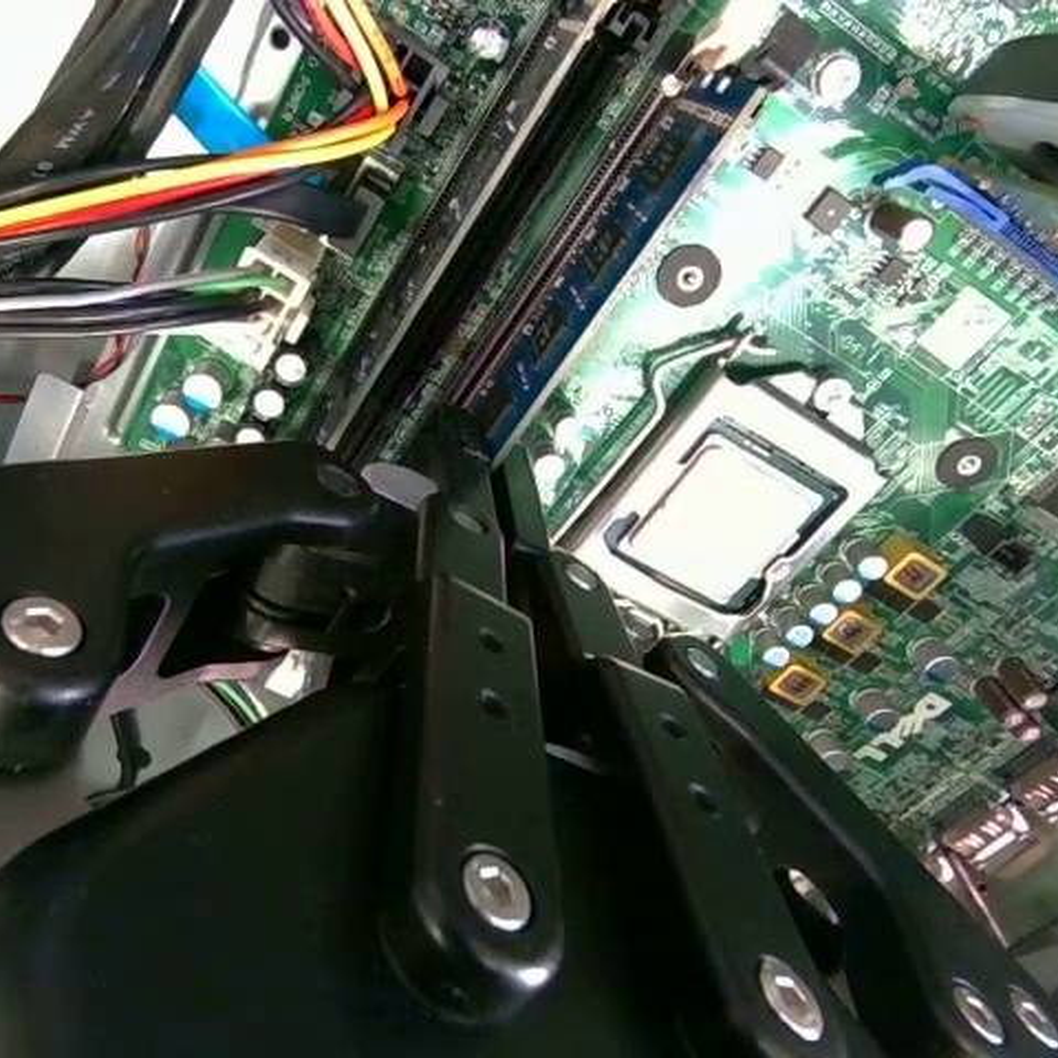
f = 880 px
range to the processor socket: 0.181 metres
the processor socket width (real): 0.055 metres
